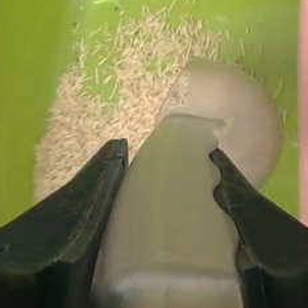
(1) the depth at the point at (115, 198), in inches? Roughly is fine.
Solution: About 4 inches
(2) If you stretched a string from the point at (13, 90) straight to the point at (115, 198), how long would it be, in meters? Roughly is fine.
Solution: About 0.30 meters
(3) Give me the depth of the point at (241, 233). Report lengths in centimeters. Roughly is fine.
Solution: About 9 centimeters
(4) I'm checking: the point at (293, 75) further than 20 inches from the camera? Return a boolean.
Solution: False
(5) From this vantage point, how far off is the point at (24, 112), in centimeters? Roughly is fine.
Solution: About 40 centimeters
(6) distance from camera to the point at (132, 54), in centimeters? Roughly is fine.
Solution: About 38 centimeters
